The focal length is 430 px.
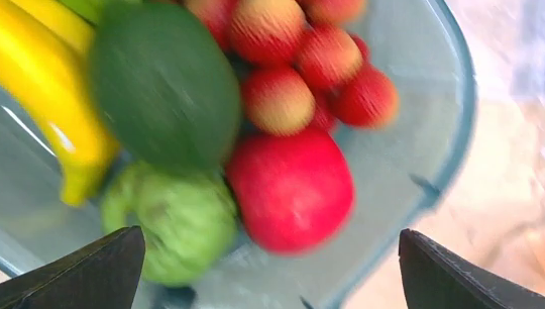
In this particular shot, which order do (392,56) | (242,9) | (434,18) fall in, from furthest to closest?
(392,56)
(434,18)
(242,9)

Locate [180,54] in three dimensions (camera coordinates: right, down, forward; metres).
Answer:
(-0.039, -0.043, 0.190)

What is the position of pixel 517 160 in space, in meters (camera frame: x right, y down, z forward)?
(0.218, 0.005, 0.374)

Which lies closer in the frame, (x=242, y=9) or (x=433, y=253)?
(x=433, y=253)

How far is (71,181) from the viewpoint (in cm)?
23.0

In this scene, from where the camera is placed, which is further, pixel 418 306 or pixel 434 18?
pixel 434 18

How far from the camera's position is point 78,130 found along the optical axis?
21.1 cm

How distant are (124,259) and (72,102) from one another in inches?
4.15

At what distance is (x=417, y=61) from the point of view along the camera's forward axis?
0.26 m

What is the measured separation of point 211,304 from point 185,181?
0.10m

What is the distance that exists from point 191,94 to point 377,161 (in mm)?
142

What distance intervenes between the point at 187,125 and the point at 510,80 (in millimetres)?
299

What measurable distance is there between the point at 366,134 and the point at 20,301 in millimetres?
246

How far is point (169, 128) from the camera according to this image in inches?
7.55

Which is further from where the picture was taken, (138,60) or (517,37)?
(517,37)

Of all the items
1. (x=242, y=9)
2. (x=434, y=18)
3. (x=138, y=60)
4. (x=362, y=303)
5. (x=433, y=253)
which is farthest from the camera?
(x=362, y=303)

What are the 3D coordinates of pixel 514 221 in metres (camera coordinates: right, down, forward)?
(0.218, 0.061, 0.377)

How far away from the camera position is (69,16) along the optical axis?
23.0 centimetres

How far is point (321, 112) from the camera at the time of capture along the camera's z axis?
0.27 metres

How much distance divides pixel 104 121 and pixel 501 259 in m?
0.35

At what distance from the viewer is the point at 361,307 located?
336mm

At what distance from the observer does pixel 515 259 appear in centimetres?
37.4

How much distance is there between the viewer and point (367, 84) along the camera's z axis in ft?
0.82
